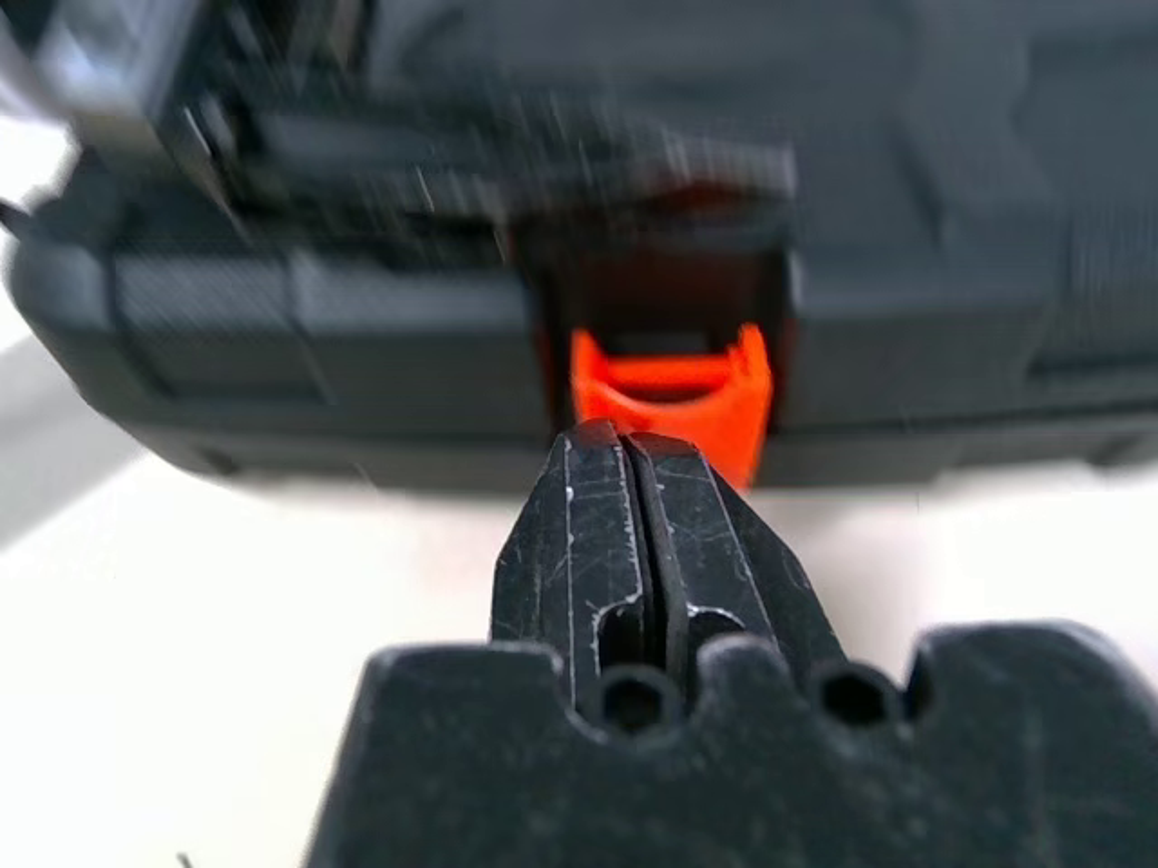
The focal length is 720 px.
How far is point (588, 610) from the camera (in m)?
0.067
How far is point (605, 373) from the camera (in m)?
0.120
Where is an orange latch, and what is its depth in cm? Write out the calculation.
Pixel: (673, 387)
Endpoints: (575, 413), (769, 405)
Apparent span = √((769 − 575)² + (413 − 405)²) = 194 px
Actual span ≈ 3.2 cm
Distance = focal length × actual span ÷ apparent span = 720 × 3.2 ÷ 194 = 11.9 cm
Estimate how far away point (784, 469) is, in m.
0.132
